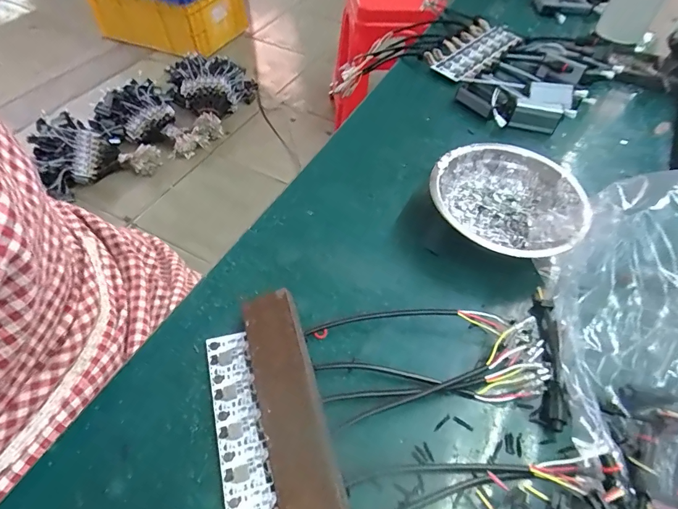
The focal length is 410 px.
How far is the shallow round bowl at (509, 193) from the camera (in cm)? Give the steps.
Edges: (432, 168), (588, 230)
Actual span ≈ 14.5 cm
Span in pixels = √((588 − 432)² + (230 − 168)²) = 168 px
Distance from the camera = focal length × actual span ÷ span in pixels = 410 × 14.5 ÷ 168 = 35.4 cm
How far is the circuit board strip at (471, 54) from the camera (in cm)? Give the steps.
Edges: (444, 76), (513, 33)
Actual span ≈ 10.9 cm
Span in pixels = √((513 − 444)² + (76 − 33)²) = 81 px
Distance from the camera = focal length × actual span ÷ span in pixels = 410 × 10.9 ÷ 81 = 55.2 cm
